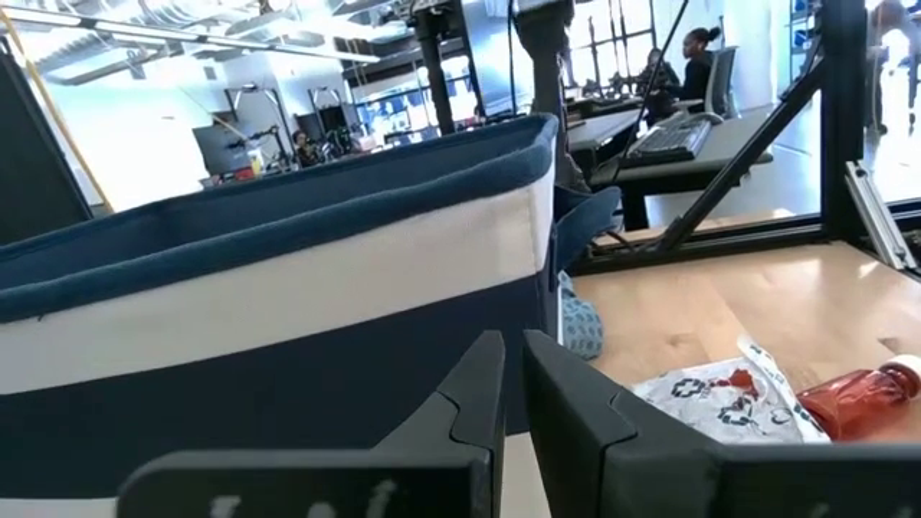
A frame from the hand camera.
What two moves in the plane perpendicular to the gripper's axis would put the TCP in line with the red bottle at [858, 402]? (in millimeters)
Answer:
272mm right / 151mm down
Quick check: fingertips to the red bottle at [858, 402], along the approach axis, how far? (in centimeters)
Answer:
18.1cm
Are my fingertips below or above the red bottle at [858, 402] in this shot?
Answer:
above
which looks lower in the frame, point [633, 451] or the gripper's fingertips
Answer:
point [633, 451]
